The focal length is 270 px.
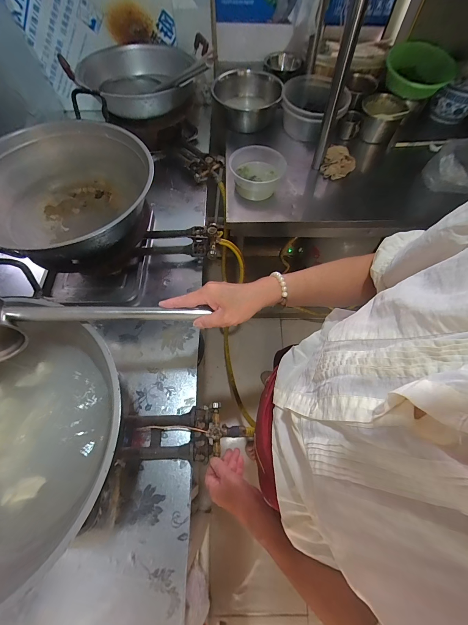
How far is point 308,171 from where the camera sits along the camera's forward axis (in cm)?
97.9

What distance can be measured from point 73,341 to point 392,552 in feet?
1.621

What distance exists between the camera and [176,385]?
61.0cm

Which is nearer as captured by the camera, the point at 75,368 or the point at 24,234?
the point at 75,368

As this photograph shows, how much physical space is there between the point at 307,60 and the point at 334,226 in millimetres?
763

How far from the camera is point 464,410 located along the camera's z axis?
16.1 cm

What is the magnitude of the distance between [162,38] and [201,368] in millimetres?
1289

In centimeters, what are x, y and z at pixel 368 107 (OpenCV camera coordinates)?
(51.9, -79.4, 105.7)

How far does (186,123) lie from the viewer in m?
1.000

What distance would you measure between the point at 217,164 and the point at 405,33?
3.938 feet

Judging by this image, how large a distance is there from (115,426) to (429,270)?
1.272ft

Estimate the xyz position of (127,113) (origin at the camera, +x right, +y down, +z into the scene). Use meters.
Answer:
(-0.321, -0.603, 0.826)

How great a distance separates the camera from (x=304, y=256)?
4.793 feet

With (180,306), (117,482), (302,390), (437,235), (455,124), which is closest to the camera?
(437,235)

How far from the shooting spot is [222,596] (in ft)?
3.281

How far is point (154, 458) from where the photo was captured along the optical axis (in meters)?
0.532

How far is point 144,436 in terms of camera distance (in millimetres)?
563

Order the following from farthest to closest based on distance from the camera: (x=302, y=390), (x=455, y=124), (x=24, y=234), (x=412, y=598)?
(x=455, y=124), (x=24, y=234), (x=302, y=390), (x=412, y=598)

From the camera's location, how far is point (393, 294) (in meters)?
0.245

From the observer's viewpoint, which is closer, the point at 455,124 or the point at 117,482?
the point at 117,482

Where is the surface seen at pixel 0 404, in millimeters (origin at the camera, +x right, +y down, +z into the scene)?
(-387, 153, 451)

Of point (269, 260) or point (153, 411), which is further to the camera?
point (269, 260)

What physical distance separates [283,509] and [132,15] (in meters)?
1.389
